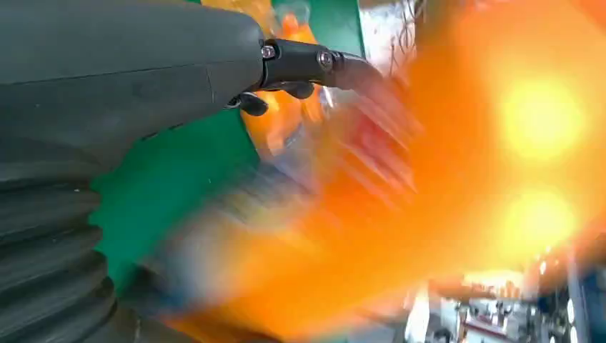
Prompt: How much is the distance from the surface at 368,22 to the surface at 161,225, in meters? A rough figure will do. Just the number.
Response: 0.72

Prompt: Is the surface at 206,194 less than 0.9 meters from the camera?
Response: yep

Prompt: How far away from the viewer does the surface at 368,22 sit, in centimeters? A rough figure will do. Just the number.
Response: 80

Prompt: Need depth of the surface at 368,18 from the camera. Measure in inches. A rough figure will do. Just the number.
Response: 31

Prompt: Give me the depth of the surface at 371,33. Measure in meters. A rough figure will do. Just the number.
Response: 0.82

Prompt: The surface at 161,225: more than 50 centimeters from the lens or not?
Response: nope

